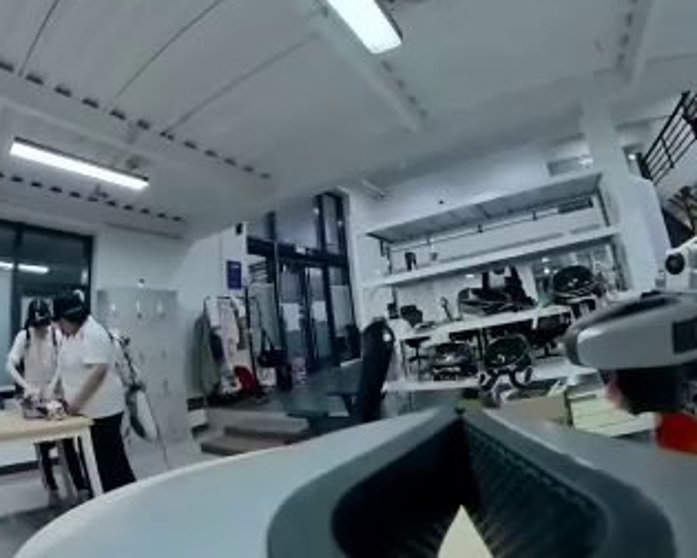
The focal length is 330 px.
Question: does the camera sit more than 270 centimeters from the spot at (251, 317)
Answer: Yes.

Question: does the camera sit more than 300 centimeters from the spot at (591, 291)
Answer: No.

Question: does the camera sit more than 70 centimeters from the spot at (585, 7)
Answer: Yes.

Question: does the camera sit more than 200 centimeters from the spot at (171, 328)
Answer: Yes.

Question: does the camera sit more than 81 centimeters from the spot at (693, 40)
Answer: Yes.

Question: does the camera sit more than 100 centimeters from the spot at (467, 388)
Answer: Yes.

